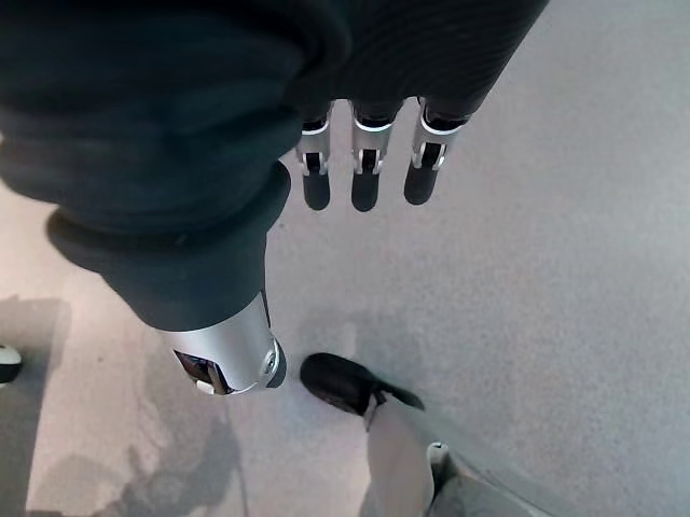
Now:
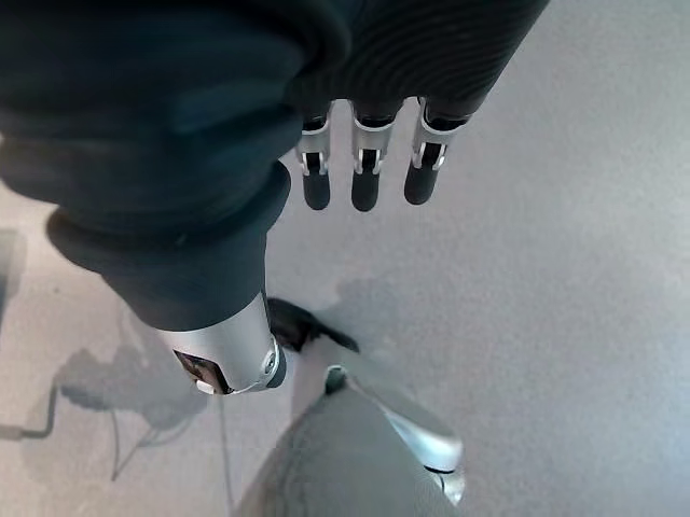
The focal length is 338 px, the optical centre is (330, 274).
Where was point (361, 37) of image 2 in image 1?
on the gripper
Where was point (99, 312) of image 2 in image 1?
[143, 380]
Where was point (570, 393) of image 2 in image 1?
[674, 442]
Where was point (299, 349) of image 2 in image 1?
[361, 412]
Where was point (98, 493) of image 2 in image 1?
out of view
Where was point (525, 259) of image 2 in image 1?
[596, 291]
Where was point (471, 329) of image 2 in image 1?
[549, 374]
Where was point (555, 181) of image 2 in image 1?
[613, 207]
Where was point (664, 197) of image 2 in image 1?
out of view
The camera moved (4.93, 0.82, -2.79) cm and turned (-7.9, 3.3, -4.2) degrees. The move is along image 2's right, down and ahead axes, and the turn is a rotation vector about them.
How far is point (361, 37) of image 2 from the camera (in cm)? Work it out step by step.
In image 1: it moves with the camera, so can't triangulate
Depth ≈ 7.3 cm
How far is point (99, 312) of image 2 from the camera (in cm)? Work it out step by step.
In image 1: (143, 380)
Lens distortion: small
Corrected for the turn = (143, 380) rotated by (7.9, -3.3, 4.2) degrees = (117, 319)
Parallax in x = 117 - 99 = 18 px
Pixels from centre = 117 - 330 = -213 px
Depth = (focal length · move right - pixels from centre · move ahead) / parallax = (338 · 4.93 - (-213) · (-2.79)) / 18 = (1666.34 - 594.27) / 18 = 1072.07 / 18 = 59.6 cm
